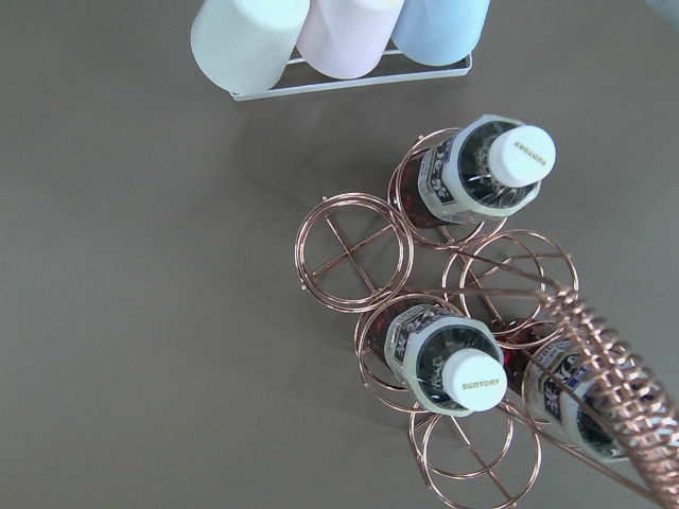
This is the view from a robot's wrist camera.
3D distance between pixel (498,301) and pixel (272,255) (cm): 21.2
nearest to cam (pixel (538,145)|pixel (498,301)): pixel (538,145)
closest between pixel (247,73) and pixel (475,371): pixel (475,371)
